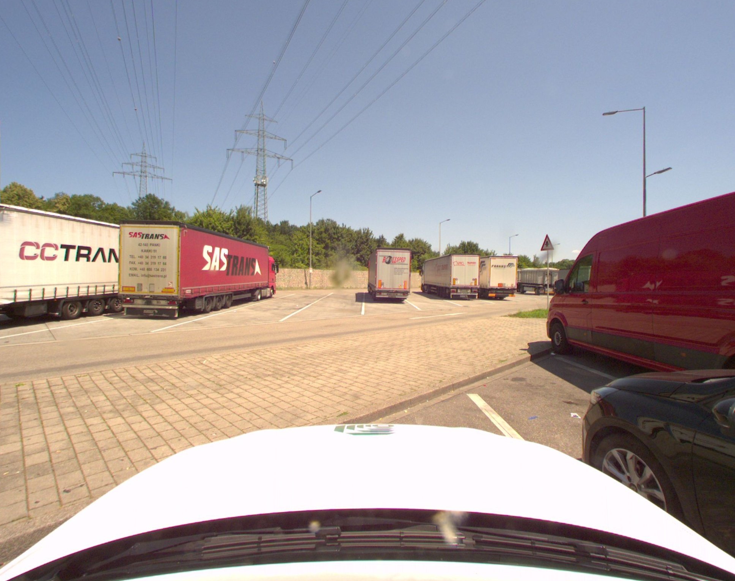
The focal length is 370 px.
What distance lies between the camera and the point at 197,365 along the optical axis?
6.27m

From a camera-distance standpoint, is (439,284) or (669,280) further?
(439,284)

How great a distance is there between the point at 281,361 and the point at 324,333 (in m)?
4.63

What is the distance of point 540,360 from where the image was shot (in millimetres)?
7456

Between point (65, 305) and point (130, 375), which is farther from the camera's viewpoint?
point (65, 305)

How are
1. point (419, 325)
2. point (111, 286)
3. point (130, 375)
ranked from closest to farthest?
point (130, 375), point (419, 325), point (111, 286)

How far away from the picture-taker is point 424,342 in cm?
899

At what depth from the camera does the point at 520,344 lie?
878 cm

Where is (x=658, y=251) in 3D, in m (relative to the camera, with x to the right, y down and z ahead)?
(4.04, -0.54, 5.22)

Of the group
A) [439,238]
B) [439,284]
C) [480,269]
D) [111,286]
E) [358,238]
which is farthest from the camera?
[439,238]

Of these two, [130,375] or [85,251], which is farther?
[85,251]

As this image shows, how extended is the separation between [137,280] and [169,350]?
8.33 m

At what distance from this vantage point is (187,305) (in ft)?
54.4

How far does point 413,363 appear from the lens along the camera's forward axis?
259 inches

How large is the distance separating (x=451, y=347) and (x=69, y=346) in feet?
31.1

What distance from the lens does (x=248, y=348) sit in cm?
850

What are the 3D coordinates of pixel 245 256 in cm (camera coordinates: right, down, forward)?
(-768, -211, 2297)

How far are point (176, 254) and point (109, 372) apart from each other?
9927 mm

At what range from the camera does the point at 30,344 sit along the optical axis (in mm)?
9881

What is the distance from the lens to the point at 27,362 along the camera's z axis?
7.14 metres

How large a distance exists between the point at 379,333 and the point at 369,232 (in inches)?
2127

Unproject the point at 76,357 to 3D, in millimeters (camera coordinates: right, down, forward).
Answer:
(-6191, 1398, 7685)

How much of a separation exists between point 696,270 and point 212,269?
1791cm
